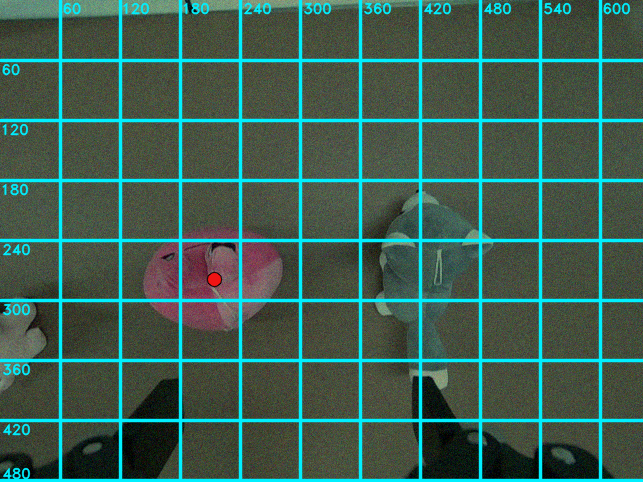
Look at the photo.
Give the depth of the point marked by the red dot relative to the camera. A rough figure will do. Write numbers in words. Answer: Forty-four centimetres
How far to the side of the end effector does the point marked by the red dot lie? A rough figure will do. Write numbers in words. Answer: Eleven centimetres left
